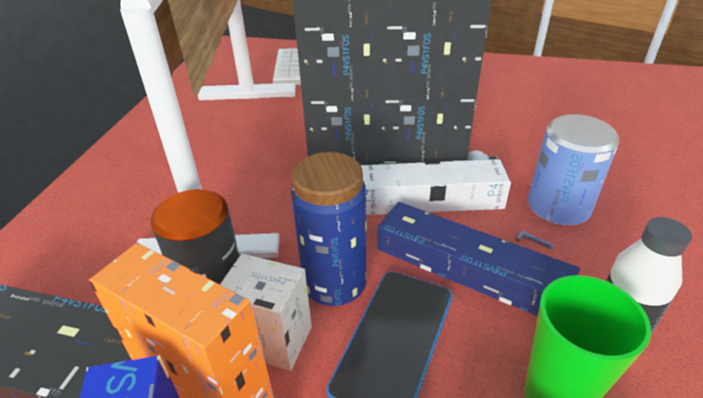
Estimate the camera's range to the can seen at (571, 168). Around 531 millimetres.
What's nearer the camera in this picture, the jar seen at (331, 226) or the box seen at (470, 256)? The jar.
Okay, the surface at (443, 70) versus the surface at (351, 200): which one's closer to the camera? The surface at (351, 200).
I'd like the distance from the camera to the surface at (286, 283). Around 416 millimetres.
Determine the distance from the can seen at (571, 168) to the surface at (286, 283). Around 327 millimetres.
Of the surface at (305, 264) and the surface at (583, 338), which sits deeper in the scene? The surface at (305, 264).
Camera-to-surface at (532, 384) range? Around 396 millimetres.
